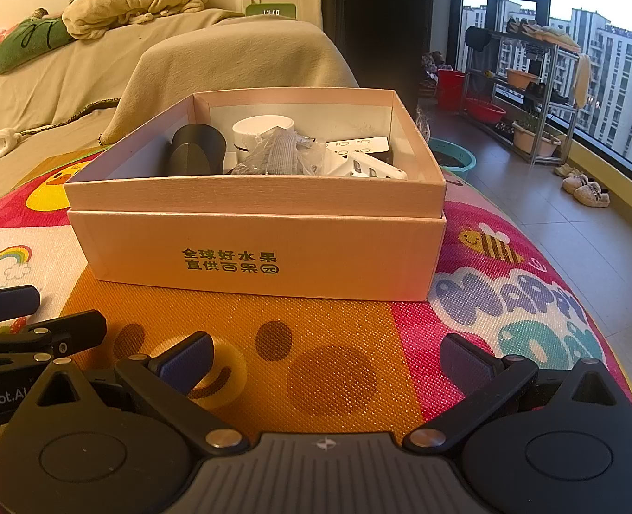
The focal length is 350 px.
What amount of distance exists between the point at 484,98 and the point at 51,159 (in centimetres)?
275.4

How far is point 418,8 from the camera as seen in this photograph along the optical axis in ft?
2.53

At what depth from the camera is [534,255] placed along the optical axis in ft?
0.75

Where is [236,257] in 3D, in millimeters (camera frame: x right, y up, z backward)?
(-38, 0, -162)

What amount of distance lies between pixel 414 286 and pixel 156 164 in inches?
8.19

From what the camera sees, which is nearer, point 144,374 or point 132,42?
point 144,374

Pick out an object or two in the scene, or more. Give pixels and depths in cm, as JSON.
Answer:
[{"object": "metal shelf rack", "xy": [543, 113], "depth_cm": 149.1}]

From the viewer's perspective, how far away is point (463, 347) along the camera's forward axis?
11.4cm

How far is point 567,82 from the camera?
1.49m

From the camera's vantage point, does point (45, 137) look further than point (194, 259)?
Yes

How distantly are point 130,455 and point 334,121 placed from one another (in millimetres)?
304

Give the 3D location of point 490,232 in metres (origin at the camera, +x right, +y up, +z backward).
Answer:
(0.127, 0.017, -0.229)

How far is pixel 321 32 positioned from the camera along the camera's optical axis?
37.4 cm

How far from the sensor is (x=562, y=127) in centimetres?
167.3

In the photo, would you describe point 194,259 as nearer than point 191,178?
No

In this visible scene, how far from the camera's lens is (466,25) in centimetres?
257.8

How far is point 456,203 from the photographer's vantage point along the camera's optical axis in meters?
0.26

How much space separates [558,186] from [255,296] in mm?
1928
